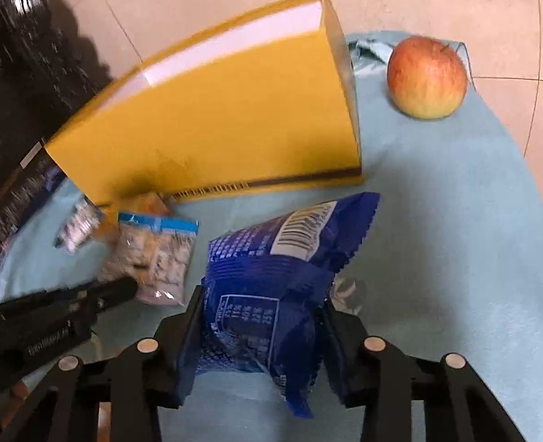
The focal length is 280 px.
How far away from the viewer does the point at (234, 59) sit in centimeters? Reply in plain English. Around 13.9 cm.
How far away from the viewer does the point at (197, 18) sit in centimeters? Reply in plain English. Around 38.4 cm.
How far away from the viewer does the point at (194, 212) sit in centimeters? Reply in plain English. Around 25.0 cm.
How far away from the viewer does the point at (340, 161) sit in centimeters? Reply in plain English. Around 18.8 cm.
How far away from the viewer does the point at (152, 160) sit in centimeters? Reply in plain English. Around 22.0 cm.
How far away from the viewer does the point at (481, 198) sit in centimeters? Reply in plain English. Around 15.0 cm.
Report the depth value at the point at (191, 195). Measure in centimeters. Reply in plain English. Depth: 25.2 cm.
